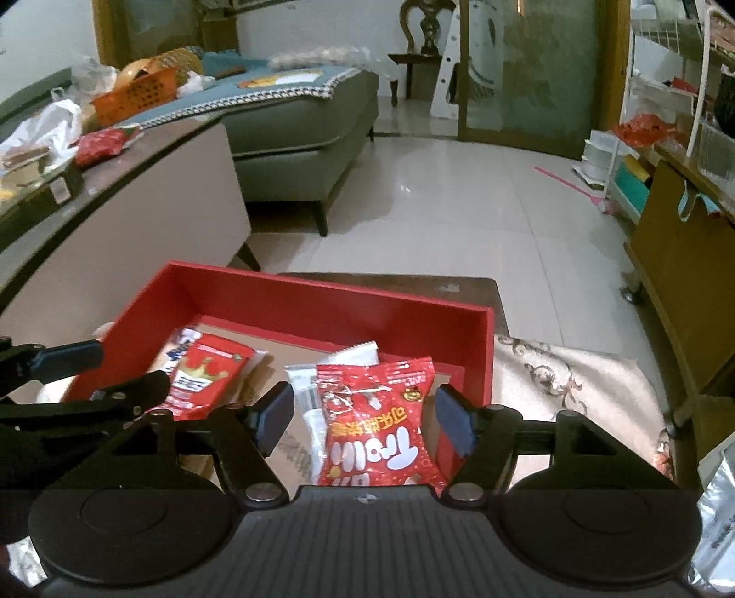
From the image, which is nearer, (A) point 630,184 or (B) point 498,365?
(B) point 498,365

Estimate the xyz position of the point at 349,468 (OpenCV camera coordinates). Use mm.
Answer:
(-10, 88, 178)

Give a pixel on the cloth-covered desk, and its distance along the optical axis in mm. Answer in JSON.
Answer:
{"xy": [574, 382], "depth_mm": 256}

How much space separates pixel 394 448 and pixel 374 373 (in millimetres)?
52

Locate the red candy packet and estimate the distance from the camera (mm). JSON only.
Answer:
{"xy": [381, 428], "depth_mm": 193}

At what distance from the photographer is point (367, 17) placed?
1.96m

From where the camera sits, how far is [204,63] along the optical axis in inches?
43.83

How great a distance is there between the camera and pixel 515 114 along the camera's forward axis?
1.37 meters

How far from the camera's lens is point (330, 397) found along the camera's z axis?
20.9cm

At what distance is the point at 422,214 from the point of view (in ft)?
3.22

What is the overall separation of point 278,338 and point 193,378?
8.6cm

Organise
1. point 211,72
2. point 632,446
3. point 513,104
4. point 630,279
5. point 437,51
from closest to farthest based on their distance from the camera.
point 632,446 → point 630,279 → point 211,72 → point 513,104 → point 437,51

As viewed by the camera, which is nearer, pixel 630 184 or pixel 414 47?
pixel 630 184

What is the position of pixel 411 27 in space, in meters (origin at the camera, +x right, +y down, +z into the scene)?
(0.344, -2.189, 1.958)

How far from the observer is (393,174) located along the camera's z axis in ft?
3.94

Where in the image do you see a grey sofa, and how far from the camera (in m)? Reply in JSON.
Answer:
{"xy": [299, 129], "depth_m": 0.659}

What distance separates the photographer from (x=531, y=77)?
3.997 ft

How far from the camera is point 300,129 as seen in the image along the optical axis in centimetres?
65.9

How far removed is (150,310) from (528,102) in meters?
1.75

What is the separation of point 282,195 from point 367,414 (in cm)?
71.7
